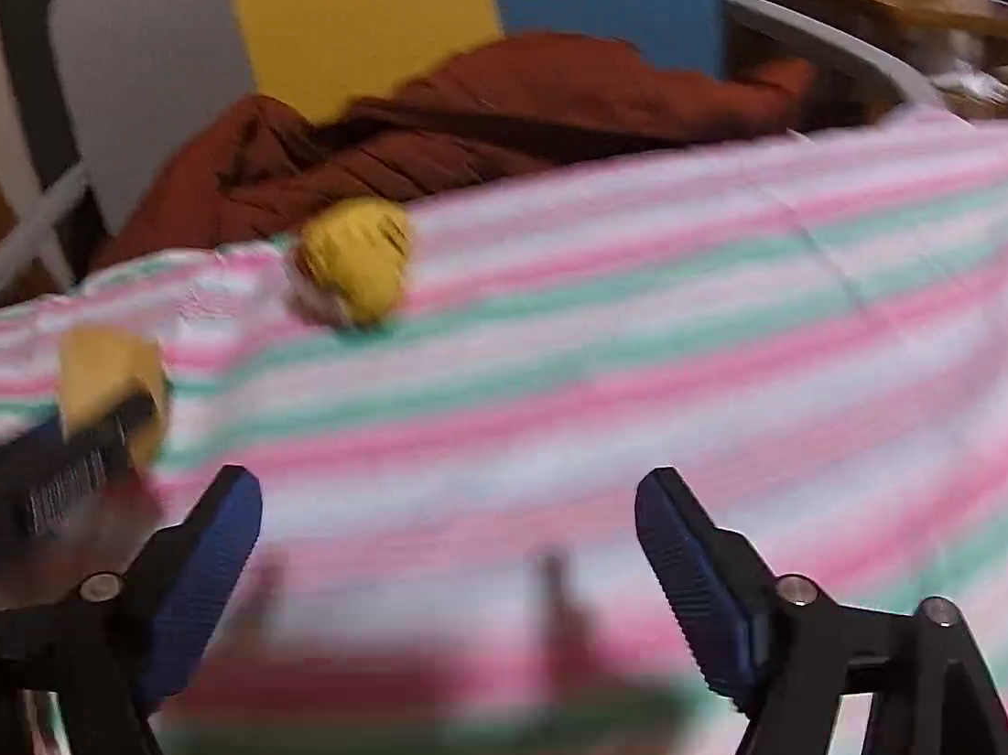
I need to know whether the yellow sock ball is narrow enough for fingers that open to 0.029 m. Is it? no
Please say whether the yellow sock ball appears left or right of the table cloth at pixel (725, 337) in the photo. left
To put the yellow sponge where the yellow sock ball is, should it go right or left in the photo? right
